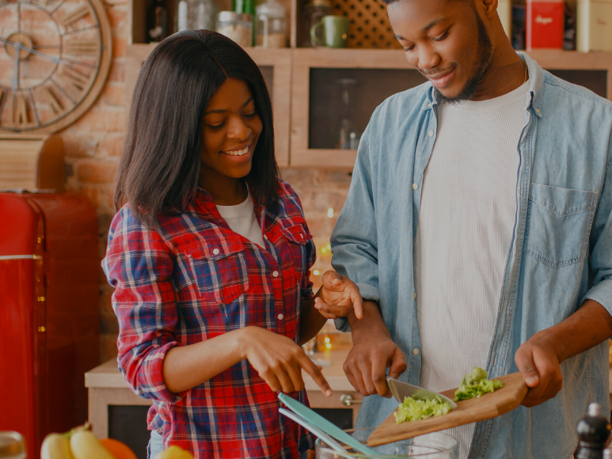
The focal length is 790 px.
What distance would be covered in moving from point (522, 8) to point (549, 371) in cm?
177

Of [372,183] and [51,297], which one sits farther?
[51,297]

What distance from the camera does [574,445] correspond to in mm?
1305

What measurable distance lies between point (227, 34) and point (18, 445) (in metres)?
2.07

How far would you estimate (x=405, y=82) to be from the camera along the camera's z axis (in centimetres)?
257

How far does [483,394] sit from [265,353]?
306mm

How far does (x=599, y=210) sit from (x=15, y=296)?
1.77 m

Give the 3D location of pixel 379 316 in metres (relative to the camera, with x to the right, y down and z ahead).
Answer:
(0.13, 0.15, 1.35)

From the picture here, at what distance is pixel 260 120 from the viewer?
134 centimetres

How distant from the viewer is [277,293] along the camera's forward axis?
1.30 meters

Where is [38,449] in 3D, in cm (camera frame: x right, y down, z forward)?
(-78, 66, 252)

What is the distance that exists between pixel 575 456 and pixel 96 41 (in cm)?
226

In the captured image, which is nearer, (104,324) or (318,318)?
(318,318)

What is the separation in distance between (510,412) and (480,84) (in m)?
0.57

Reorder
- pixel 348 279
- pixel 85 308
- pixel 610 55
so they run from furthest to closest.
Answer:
pixel 85 308
pixel 610 55
pixel 348 279

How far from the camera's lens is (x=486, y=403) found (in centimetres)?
102

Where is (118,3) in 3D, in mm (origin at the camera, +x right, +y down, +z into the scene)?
(-661, -812, 2962)

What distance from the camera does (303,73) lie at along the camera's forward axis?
258cm

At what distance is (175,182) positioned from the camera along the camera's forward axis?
123cm

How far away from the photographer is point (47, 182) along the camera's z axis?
279cm

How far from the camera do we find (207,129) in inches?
50.1

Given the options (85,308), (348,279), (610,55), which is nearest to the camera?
(348,279)

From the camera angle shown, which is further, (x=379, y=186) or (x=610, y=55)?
(x=610, y=55)
